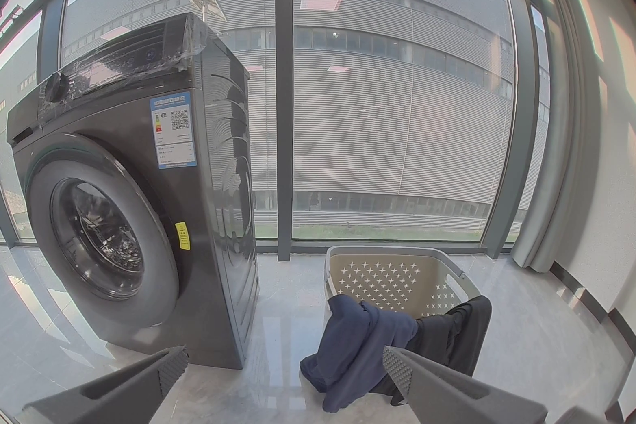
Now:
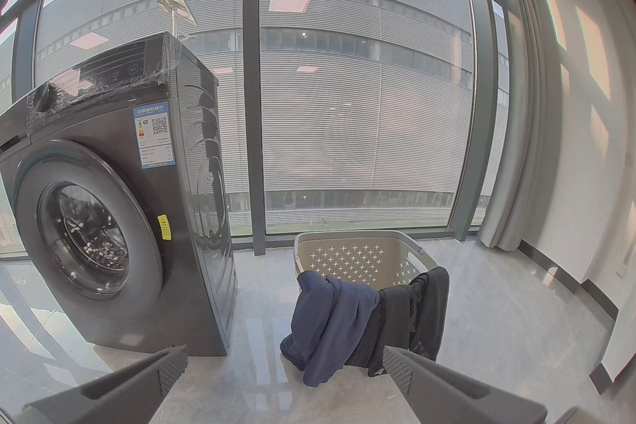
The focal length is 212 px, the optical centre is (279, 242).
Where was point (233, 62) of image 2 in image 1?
[264, 61]
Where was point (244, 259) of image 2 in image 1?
[267, 264]
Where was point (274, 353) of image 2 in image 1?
[290, 370]
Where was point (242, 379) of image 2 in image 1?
[256, 396]
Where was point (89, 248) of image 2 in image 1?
[105, 247]
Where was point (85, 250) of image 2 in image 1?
[101, 248]
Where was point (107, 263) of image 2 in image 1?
[123, 263]
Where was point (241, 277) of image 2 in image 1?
[263, 283]
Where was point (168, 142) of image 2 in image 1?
[188, 139]
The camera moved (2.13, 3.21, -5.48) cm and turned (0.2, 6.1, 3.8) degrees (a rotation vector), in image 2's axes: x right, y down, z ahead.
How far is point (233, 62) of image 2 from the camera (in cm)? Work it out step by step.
In image 1: (264, 61)
Lens distortion: too large to triangulate
Estimated depth ≈ 80.1 cm
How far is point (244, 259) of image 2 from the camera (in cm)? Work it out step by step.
In image 1: (267, 264)
Lens distortion: small
Without the rotation = (267, 264) rotated by (-0.2, -6.1, -3.8) degrees = (246, 267)
Shift in y = 267 - 259 = 8 px, too small to triangulate
Estimated depth ≈ 115.2 cm
